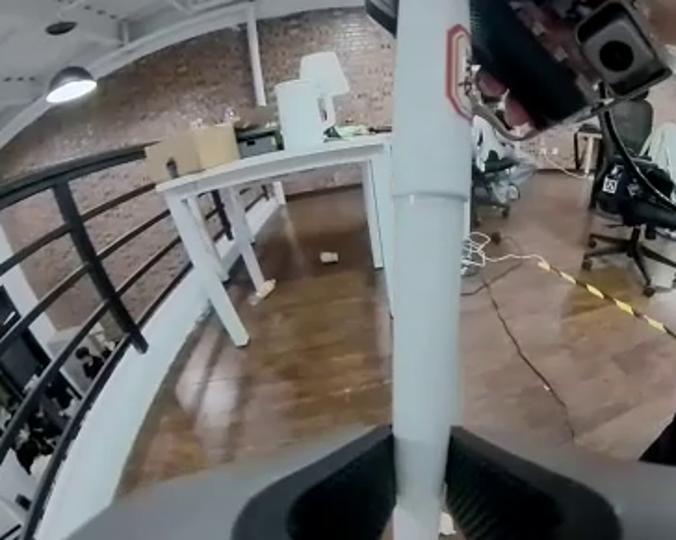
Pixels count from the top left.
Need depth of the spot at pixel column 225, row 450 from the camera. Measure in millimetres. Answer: 821mm
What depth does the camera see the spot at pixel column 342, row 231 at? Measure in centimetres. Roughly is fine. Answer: 234cm
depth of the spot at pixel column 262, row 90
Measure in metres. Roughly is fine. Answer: 3.19m
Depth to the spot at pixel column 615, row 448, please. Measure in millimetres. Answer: 444mm
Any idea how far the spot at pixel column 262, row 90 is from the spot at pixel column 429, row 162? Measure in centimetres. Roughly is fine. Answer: 391cm
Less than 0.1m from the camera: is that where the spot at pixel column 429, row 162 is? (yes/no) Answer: yes
